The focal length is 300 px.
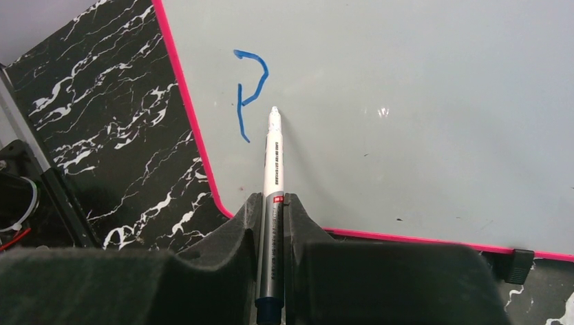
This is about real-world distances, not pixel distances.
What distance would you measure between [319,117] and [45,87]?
17.57 inches

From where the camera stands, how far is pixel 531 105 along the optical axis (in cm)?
16.5

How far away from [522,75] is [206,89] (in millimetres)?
188

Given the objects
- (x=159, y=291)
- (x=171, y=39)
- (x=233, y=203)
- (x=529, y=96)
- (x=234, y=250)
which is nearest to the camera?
(x=159, y=291)

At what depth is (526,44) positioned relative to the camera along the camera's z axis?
0.492ft

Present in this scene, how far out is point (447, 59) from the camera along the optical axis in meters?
0.162

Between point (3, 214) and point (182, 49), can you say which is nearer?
point (182, 49)

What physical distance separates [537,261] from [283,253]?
25.9cm

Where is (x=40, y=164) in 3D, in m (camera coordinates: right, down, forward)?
(-0.316, 0.003, 0.380)

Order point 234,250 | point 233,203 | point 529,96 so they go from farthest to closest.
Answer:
point 233,203
point 529,96
point 234,250

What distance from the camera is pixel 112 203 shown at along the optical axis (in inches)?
13.31

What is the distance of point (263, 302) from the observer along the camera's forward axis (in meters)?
0.096

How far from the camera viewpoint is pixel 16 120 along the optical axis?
416 millimetres

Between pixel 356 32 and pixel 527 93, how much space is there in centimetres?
10.0

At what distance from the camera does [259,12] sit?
0.172 meters

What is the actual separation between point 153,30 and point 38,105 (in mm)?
192

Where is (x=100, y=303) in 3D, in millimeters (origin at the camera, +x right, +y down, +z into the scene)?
(-19, 14, 30)

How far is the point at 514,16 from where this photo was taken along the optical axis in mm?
145

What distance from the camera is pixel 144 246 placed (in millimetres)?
311

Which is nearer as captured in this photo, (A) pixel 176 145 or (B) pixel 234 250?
(B) pixel 234 250

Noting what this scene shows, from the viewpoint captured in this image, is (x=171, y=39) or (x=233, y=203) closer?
(x=171, y=39)

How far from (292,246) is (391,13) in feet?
0.454

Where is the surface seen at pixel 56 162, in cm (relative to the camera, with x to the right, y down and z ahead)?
(-29.0, 0.0, 37.4)
